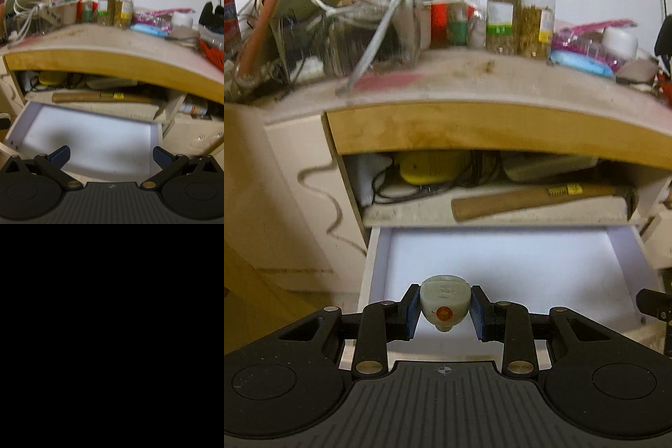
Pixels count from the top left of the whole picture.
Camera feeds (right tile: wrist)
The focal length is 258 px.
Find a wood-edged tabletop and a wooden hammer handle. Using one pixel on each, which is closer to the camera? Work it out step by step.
Wood-edged tabletop: at (480, 79), depth ≈ 22.4 cm
Wooden hammer handle: at (525, 202), depth ≈ 33.0 cm
Compare the depths: 22.4 < 33.0
Answer: wood-edged tabletop
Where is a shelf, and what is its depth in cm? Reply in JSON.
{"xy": [411, 212], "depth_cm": 34.0}
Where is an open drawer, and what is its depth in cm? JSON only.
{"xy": [515, 262], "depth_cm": 38.9}
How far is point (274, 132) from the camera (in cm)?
19.8
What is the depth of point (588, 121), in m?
0.202
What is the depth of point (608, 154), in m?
0.230
